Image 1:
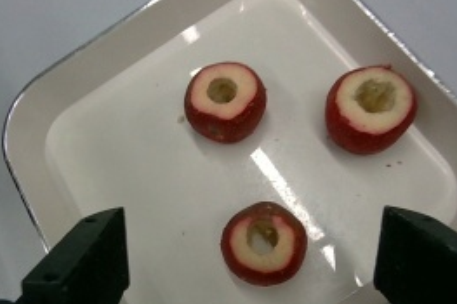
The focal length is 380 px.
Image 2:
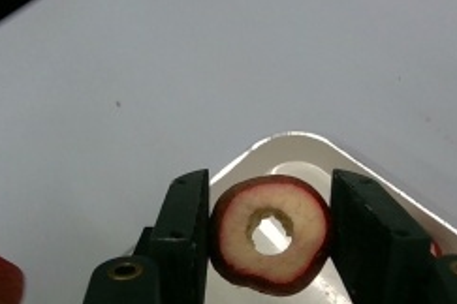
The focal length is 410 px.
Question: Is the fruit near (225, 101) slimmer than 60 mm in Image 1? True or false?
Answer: true

